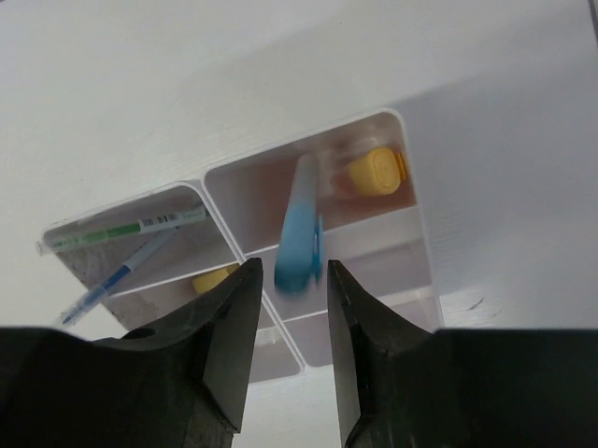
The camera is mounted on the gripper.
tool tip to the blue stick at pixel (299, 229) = 2 cm
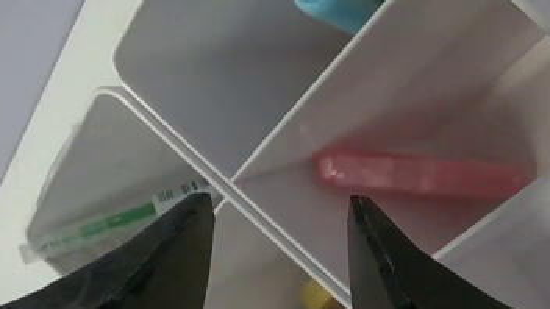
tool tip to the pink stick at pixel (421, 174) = 7 cm
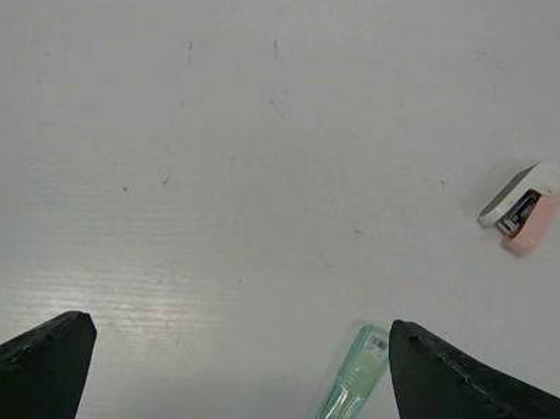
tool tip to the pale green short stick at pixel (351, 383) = 24 cm
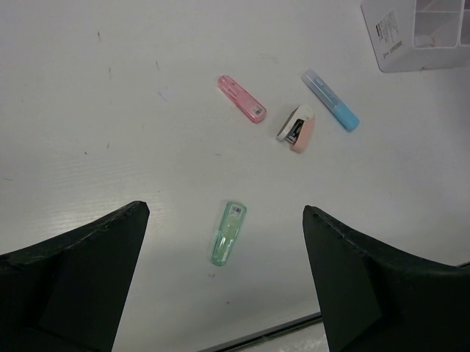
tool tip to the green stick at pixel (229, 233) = 23 cm
